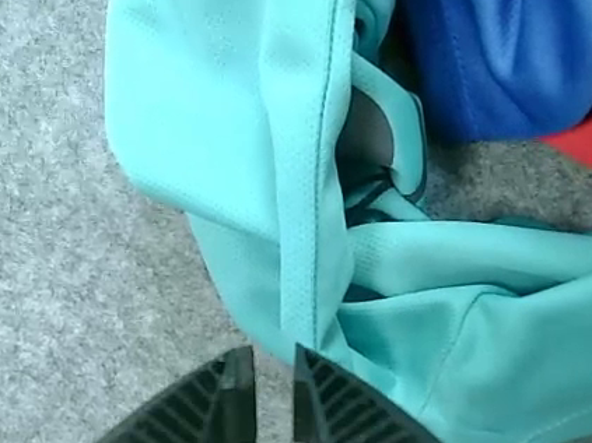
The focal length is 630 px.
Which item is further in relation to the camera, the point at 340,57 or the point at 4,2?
the point at 4,2

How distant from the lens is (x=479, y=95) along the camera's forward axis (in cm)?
18.3

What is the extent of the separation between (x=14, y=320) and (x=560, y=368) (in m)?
0.192

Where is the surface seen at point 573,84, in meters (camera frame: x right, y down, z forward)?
(0.066, -0.033, 0.154)

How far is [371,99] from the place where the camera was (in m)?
0.161

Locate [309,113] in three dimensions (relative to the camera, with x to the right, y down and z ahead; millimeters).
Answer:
(3, -24, 144)

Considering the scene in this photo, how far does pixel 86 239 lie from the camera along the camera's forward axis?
0.771 ft

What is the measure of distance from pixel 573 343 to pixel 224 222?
0.099 metres

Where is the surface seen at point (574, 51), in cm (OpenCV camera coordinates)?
(6.4, -3.9, 15.0)

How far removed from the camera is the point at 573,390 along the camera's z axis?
0.177 m

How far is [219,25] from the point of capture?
0.164 meters

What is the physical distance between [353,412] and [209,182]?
79 millimetres

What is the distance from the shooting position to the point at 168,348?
0.229 m

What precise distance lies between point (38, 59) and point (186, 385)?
17.0 cm

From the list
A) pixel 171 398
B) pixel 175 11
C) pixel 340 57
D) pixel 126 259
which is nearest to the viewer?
pixel 171 398

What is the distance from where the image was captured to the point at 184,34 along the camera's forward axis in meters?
0.171

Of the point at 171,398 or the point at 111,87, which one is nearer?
the point at 171,398

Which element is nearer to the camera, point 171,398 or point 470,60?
point 171,398

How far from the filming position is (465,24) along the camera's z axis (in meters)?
0.178

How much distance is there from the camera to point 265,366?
0.727 ft

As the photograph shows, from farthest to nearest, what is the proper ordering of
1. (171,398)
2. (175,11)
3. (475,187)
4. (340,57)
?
(475,187)
(175,11)
(340,57)
(171,398)

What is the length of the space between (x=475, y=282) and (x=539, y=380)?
32 mm

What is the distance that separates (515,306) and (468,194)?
5.3 cm
